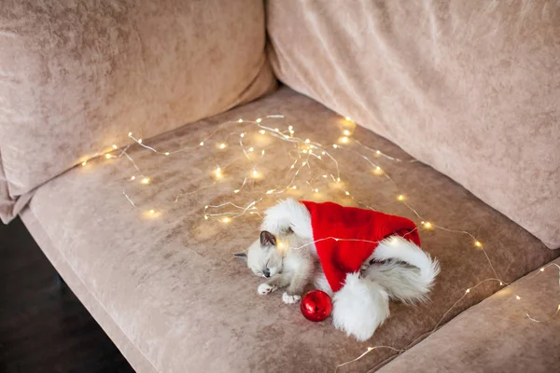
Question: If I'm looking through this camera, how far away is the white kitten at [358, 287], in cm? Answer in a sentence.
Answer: Measured from the camera, the white kitten at [358, 287] is 129.9 cm away.

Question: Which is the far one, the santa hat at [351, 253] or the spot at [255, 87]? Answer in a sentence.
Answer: As for the santa hat at [351, 253] and the spot at [255, 87], the farther away is the spot at [255, 87].

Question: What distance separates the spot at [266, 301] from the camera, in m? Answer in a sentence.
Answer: The distance from the camera to the spot at [266, 301] is 1.324 m.

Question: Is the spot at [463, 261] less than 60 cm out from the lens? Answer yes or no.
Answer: no

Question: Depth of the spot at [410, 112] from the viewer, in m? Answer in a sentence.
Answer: From the lens, the spot at [410, 112] is about 1.548 m away.

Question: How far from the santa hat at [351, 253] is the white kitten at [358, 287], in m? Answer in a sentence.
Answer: distance from the white kitten at [358, 287] to the santa hat at [351, 253] is roughly 0.068 m

